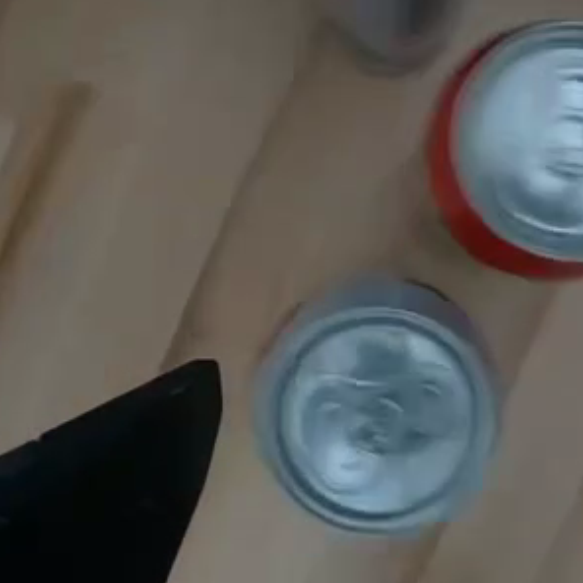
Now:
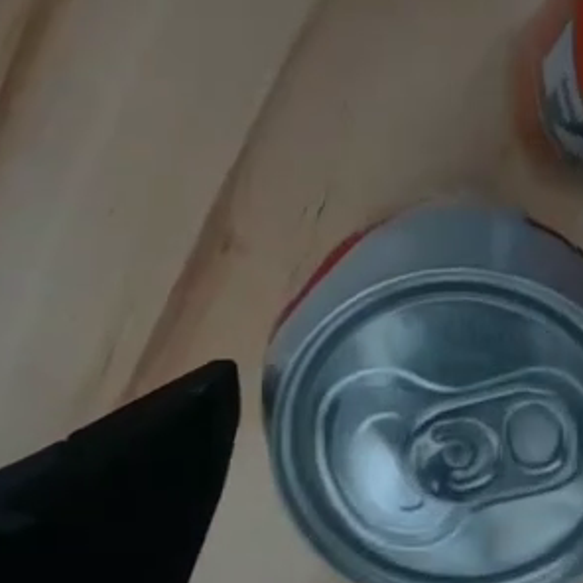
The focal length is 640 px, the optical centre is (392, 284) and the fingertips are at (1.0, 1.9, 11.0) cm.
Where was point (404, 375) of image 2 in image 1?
[345, 378]
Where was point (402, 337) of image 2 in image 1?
[343, 354]
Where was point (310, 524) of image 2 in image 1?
[290, 485]
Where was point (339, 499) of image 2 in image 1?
[311, 467]
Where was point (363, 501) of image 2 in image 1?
[326, 466]
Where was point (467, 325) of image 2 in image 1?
[378, 344]
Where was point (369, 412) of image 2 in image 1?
[325, 405]
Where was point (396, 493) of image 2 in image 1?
[347, 458]
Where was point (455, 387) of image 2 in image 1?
[376, 382]
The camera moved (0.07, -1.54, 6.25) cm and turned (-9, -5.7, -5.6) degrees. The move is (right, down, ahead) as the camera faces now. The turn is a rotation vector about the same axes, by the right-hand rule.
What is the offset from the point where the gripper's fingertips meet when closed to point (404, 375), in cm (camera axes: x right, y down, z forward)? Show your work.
In image 1: (345, 378)
Lens distortion: small
Without the rotation = (345, 378) rotated by (9, 5.7, 5.6) degrees = (405, 275)
Disparity in y = 275 - 375 = -100 px
Pixels from centre = 275 - 284 = -9 px
Depth = (focal length · move down - pixels from centre · move ahead) / disparity = (640 · (-1.54) - (-9) · 6.25) / (-100) = (-985.6 - (-56.25)) / (-100) = -929.35 / (-100) = 9.3 cm
Right of the camera = (x - centre x) · depth / focal length = (404 - 392) · 9.3 / 640 = 0.2 cm
Down from the camera = (y - centre y) · depth / focal length = (375 - 284) · 9.3 / 640 = 1.3 cm
Offset = (right, down, depth) - fingertips = (0.2, 1.3, 9.3) - (1.0, 1.9, 11.0) = (-0.8, -0.6, -1.7) cm
Between the fingers? maybe
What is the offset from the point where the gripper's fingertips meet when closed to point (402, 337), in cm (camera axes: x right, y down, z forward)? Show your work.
In image 1: (343, 354)
Lens distortion: small
Without the rotation = (343, 354) rotated by (9, 5.7, 5.6) degrees = (405, 251)
Disparity in y = 251 - 337 = -86 px
Pixels from centre = 251 - 284 = -33 px
Depth = (focal length · move down - pixels from centre · move ahead) / disparity = (640 · (-1.54) - (-33) · 6.25) / (-86) = (-985.6 - (-206.25)) / (-86) = -779.35 / (-86) = 9.1 cm
Right of the camera = (x - centre x) · depth / focal length = (402 - 392) · 9.1 / 640 = 0.1 cm
Down from the camera = (y - centre y) · depth / focal length = (337 - 284) · 9.1 / 640 = 0.8 cm
Offset = (right, down, depth) - fingertips = (0.1, 0.8, 9.1) - (1.0, 1.9, 11.0) = (-0.9, -1.1, -1.9) cm
Between the fingers? maybe
